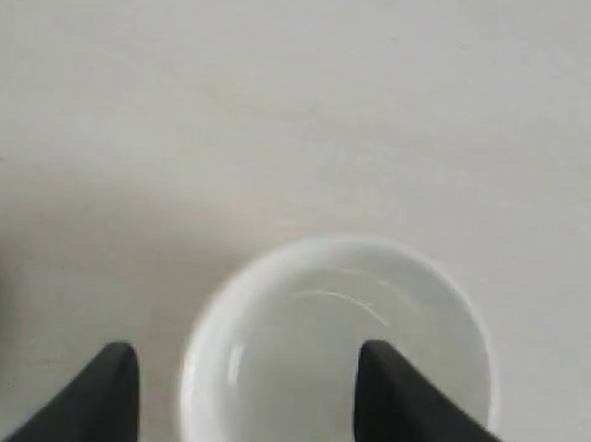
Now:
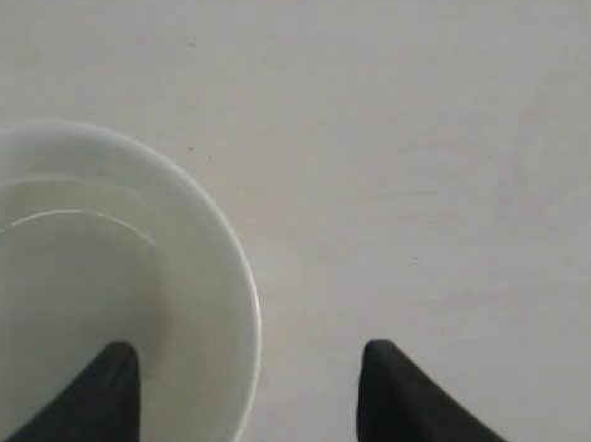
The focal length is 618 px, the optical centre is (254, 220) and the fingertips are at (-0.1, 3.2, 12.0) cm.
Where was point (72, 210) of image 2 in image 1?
[330, 289]
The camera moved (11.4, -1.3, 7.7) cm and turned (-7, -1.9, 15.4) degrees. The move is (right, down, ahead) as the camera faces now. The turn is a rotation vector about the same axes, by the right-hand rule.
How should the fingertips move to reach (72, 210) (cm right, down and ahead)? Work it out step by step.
Match in image 1: (330, 289)
Lens distortion: small
With the camera's turn undone = (330, 289) rotated by (7, 1.9, -15.4) degrees = (356, 189)
Shift in x = 356 - 72 = 284 px
Pixels from centre = 356 - 254 = 102 px
Depth = (focal length * move right - pixels from centre * move ahead) / shift = (618 * 11.4 - 102 * 7.7) / 284 = (7045.2 - 785.4) / 284 = 6259.8 / 284 = 22.0 cm
Right of the camera = (x - centre x) * depth / focal length = (72 - 254) * 22.0 / 618 = -6.5 cm
Down from the camera = (y - centre y) * depth / focal length = (210 - 220) * 22.0 / 618 = -0.4 cm
From the fingertips = (right, down, depth) - fingertips = (-6.5, -0.4, 22.0) - (-0.1, 3.2, 12.0) = (-6.4, -3.6, 10.0) cm
If I closed now, would that point be between the fingertips? no
